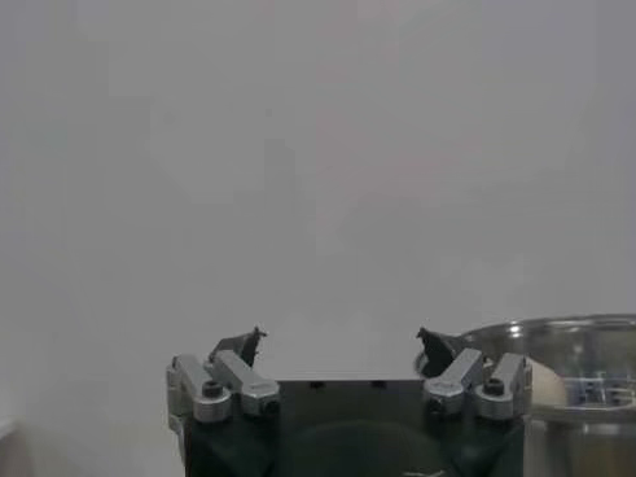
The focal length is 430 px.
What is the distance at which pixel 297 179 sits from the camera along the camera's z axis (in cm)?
68.8

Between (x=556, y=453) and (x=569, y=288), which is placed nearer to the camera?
(x=556, y=453)

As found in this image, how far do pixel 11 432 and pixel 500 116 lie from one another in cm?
95.5

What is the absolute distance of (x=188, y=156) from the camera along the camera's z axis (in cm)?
67.3

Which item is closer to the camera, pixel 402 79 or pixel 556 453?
pixel 556 453

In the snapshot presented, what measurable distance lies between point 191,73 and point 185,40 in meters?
0.05

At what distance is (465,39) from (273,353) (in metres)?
0.60

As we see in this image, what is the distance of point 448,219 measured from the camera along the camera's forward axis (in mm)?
720

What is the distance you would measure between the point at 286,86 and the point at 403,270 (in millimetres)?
352

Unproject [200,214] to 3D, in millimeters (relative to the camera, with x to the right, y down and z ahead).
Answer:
(-187, -38, 677)

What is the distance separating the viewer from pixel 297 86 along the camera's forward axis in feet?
2.24

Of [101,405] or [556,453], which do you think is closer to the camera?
[556,453]

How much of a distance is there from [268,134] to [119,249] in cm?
29.7

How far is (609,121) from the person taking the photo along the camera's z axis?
75.1cm

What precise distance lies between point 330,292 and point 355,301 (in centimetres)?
4.4

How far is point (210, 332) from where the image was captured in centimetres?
68.4

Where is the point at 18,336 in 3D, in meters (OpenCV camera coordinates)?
(-0.473, 0.154, 0.665)

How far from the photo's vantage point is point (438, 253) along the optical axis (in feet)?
2.36

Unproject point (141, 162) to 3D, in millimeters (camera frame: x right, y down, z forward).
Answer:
(-276, -118, 668)

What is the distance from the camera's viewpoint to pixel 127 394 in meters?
0.68

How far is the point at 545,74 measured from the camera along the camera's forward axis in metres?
0.73
